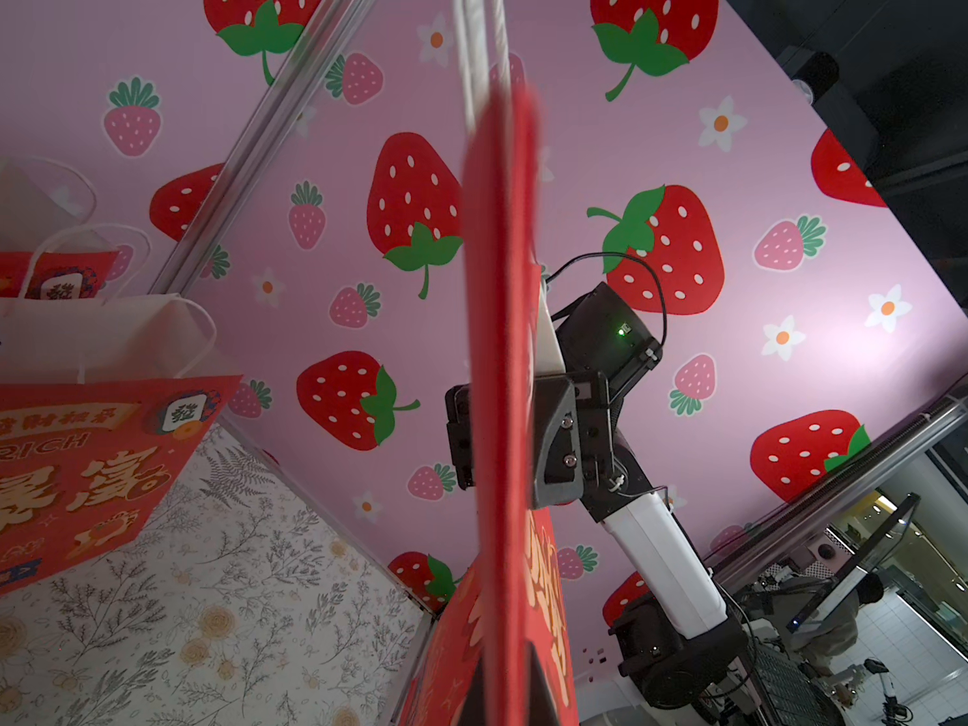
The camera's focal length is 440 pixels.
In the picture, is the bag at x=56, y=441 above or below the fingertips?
In the picture, the bag at x=56, y=441 is above the fingertips.

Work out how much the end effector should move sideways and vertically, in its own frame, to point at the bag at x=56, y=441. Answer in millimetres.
Shift 354 mm to the left and 84 mm down.

